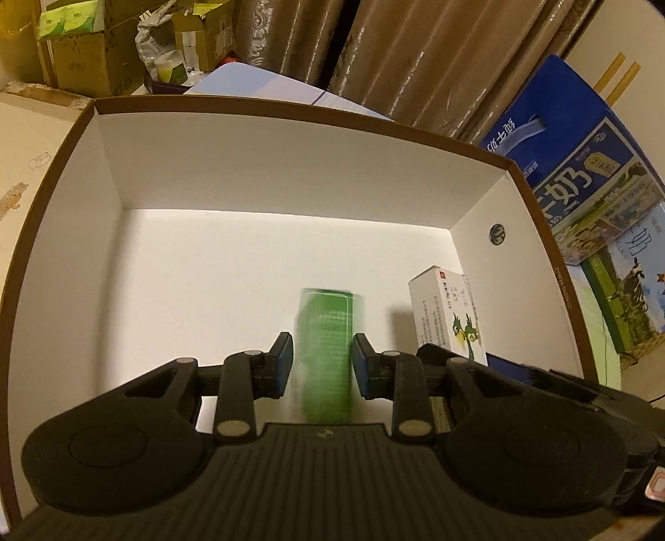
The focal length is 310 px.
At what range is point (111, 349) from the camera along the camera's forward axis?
0.179 m

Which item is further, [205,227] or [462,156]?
[205,227]

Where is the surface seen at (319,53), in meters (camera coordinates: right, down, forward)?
(-0.024, -0.864, 1.064)

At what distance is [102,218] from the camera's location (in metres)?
0.186

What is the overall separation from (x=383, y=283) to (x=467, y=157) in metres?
0.132

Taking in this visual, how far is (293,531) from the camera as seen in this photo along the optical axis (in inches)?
1.36

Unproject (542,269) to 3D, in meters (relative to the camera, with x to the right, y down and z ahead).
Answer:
(0.177, 0.004, 0.209)

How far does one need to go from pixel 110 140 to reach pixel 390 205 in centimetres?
24.0

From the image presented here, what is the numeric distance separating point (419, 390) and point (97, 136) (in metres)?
0.225

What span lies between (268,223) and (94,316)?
16.3cm

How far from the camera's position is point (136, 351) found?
0.186 metres

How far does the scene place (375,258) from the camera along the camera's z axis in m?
0.282

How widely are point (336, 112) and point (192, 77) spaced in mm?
747

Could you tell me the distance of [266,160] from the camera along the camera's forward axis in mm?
212

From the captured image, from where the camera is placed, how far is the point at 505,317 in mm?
247

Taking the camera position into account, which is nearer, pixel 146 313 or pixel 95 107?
pixel 95 107

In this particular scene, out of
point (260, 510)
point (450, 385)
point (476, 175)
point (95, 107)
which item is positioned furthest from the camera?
point (476, 175)

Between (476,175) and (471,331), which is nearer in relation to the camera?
(471,331)

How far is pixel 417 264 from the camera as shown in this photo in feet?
0.962

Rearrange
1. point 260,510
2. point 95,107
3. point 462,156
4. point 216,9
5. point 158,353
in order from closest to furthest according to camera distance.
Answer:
point 260,510, point 95,107, point 158,353, point 462,156, point 216,9

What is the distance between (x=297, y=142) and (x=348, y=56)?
45.61 inches

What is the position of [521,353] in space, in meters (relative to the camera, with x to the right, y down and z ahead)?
(0.170, 0.077, 0.222)

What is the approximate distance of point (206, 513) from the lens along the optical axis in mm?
36
